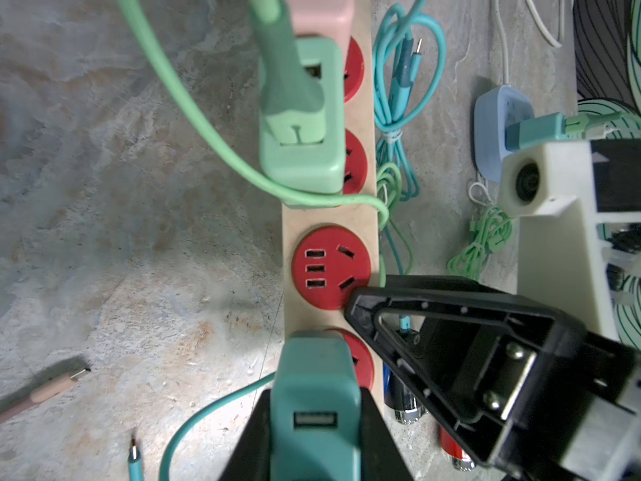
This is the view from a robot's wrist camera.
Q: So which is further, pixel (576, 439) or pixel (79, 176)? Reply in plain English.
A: pixel (79, 176)
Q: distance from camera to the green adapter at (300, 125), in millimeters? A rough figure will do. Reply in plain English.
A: About 72 millimetres from the camera.
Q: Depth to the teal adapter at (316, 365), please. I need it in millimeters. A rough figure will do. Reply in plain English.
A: I'd say 85 millimetres.
